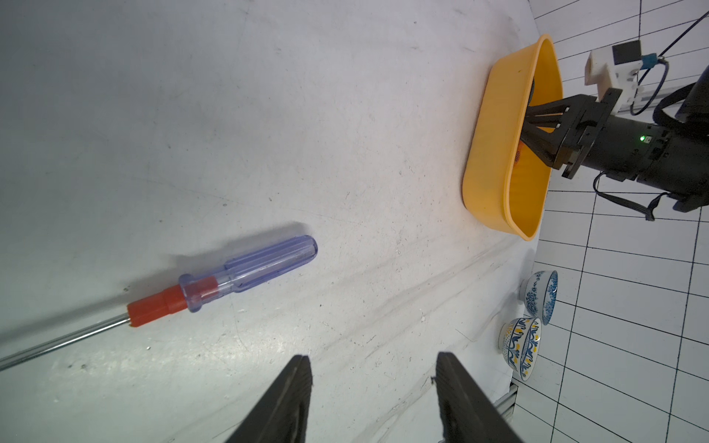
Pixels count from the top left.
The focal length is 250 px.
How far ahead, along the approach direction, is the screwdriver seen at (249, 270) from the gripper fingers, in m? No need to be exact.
about 0.06 meters
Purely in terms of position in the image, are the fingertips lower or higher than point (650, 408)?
higher
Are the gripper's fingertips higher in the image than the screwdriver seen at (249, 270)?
no
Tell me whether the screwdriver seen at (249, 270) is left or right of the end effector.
left
